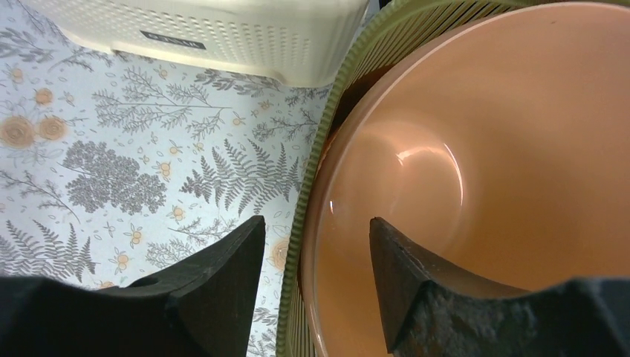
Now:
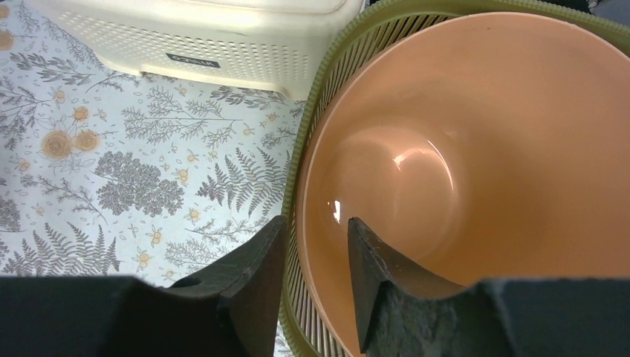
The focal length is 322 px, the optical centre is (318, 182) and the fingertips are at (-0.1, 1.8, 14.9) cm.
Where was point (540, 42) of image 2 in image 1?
[603, 38]
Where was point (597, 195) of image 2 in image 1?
out of view
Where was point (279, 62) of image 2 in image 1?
[276, 45]
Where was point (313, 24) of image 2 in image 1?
[320, 3]
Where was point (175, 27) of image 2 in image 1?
[151, 1]
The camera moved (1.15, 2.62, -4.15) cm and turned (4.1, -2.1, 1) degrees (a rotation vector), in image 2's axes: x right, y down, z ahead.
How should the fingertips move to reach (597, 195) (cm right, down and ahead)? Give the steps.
Same point in image 1: out of view, so can't triangulate
Estimated depth ≈ 21.5 cm
Right of the camera ≈ 18.9 cm
Down from the camera ≈ 0.9 cm
From the fingertips = (right, down, depth) - fingertips = (18.9, 0.9, 21.5) - (-0.1, 1.8, 14.9) = (19.0, -0.9, 6.6) cm
Is that point where the fingertips would close? no
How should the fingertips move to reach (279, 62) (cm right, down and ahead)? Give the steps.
Same point in image 1: (276, 45)
Lens distortion: small
With the camera's turn undone = (276, 45) rotated by (-4.1, 2.1, -1) degrees = (287, 73)
Parallax in y = 73 - 62 = 11 px
Pixels from centre = 73 - 182 = -109 px
Depth = (focal length * move down - pixels from centre * move ahead) / parallax = (322 * 2.62 - (-109) * (-4.15)) / 11 = (843.64 - 452.35) / 11 = 391.29 / 11 = 35.6 cm
Right of the camera = (x - centre x) * depth / focal length = (279 - 318) * 35.6 / 322 = -4.3 cm
Down from the camera = (y - centre y) * depth / focal length = (62 - 182) * 35.6 / 322 = -13.3 cm
From the fingertips = (right, down, depth) - fingertips = (-4.3, -13.3, 35.6) - (-0.1, 1.8, 14.9) = (-4.2, -15.1, 20.7) cm
Is that point where the fingertips would close? no
